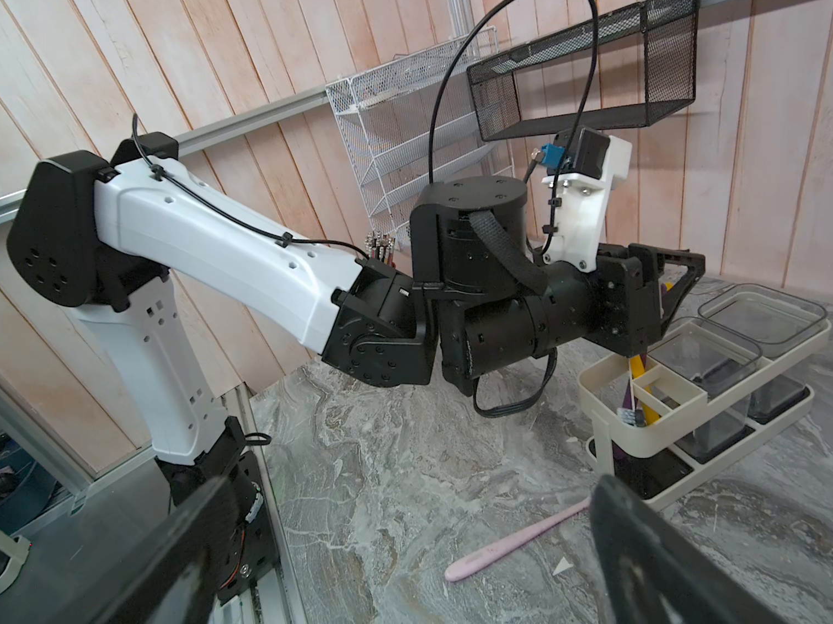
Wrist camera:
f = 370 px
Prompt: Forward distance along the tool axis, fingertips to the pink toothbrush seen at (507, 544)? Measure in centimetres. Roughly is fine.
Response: 16cm

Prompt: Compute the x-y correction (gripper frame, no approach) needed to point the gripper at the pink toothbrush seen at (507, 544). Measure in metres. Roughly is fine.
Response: right by 0.09m, then down by 0.29m

